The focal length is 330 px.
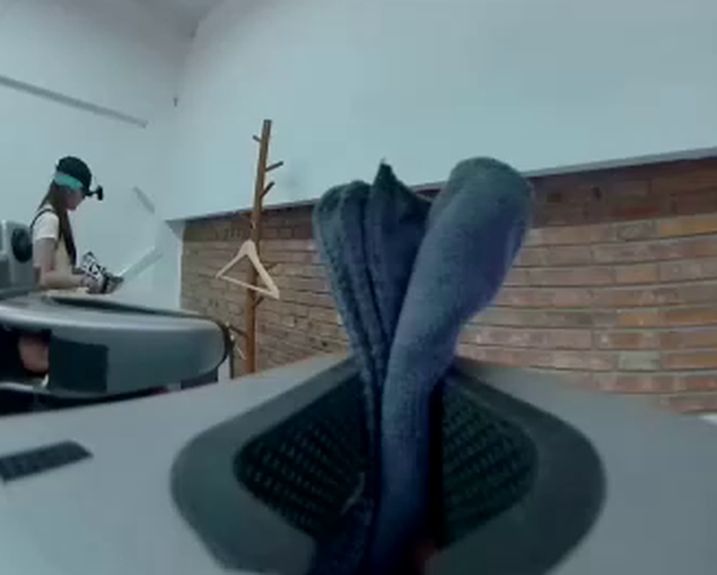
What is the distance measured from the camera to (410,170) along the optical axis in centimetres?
96.0

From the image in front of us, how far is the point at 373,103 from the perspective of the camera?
1033 mm

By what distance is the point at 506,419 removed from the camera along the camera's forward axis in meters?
0.073

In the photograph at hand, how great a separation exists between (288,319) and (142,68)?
7.497 ft

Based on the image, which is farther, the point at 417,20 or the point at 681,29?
the point at 417,20

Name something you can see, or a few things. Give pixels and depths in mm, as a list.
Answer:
- cloth [415,292]: 101 mm

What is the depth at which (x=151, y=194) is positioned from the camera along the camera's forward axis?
219.8 centimetres

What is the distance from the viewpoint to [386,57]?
0.983 meters

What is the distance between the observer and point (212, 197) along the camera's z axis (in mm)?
1745

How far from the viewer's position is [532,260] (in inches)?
35.07

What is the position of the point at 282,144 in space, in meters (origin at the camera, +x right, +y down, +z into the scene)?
(-0.351, -0.615, 1.349)

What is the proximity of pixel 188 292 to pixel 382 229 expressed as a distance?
248.8 centimetres

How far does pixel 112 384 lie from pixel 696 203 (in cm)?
109.5

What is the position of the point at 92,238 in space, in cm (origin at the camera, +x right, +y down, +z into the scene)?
(-180.9, -22.5, 194.2)

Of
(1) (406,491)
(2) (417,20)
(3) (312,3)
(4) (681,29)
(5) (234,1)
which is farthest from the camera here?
(5) (234,1)

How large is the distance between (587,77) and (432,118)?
0.468m

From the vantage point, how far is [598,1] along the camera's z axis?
53.5cm

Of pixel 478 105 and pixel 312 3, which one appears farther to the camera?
pixel 312 3
